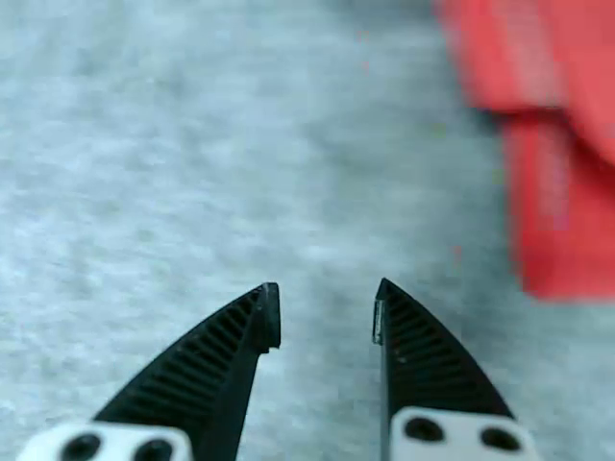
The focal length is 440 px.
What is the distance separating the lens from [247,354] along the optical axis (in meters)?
0.108

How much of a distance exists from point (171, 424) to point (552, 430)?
203mm

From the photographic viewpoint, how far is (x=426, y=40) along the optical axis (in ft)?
0.615

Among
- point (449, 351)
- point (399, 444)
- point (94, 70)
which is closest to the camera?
point (399, 444)

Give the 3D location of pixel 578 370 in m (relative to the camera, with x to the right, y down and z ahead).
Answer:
(0.129, 0.067, 0.201)

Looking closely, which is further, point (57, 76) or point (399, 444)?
point (57, 76)

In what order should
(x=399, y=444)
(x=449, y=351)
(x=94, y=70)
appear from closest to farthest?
1. (x=399, y=444)
2. (x=449, y=351)
3. (x=94, y=70)

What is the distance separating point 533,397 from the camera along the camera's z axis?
20.6 cm

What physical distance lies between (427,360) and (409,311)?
19mm

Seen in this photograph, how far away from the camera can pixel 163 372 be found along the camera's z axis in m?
0.092

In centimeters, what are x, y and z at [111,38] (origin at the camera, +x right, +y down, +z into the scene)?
(-8.3, -8.4, 19.8)

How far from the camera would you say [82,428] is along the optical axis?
0.242ft

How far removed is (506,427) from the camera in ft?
0.245

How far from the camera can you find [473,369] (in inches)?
3.63

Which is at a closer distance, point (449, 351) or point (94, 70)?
point (449, 351)

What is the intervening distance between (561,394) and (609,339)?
34 millimetres

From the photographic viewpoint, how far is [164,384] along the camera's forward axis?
88mm

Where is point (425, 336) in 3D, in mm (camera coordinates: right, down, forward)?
(30, 26, 103)

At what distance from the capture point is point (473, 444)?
7.2 centimetres

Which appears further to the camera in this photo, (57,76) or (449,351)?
(57,76)

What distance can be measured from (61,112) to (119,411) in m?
0.173

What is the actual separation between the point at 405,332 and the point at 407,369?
0.013m
